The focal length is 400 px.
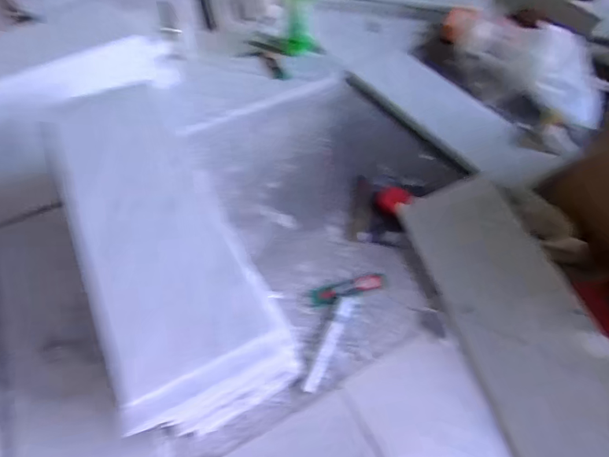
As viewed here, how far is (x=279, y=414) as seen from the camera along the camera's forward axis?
0.494 metres

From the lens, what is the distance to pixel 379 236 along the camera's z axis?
0.662m

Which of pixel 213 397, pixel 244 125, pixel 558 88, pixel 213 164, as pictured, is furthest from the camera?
pixel 558 88

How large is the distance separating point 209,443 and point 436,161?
0.602 meters

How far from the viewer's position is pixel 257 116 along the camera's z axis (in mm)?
811

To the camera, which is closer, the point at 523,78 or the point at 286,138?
the point at 286,138

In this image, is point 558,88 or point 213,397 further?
point 558,88

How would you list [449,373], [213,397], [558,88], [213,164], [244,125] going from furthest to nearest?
[558,88]
[244,125]
[213,164]
[449,373]
[213,397]

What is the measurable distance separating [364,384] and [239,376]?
0.206 metres

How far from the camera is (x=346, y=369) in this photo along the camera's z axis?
529mm

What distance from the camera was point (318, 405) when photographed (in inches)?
19.69

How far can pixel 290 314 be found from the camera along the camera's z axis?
561 millimetres

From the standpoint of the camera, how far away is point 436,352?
0.537 m

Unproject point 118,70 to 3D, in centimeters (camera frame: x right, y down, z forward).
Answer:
(-37.7, -32.1, 80.9)

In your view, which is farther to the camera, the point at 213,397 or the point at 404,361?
the point at 404,361

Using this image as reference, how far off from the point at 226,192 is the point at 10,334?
362 mm

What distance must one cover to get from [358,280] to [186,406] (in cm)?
32.2

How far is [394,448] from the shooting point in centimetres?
47.8

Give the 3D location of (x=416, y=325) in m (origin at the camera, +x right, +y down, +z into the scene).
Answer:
(0.159, 0.139, 0.568)

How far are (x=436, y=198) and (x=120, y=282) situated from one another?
0.507 meters

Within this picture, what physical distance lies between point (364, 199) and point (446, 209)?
136 millimetres

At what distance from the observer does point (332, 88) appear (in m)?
0.891

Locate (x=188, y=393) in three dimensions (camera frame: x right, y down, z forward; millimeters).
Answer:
(-104, 148, 359)
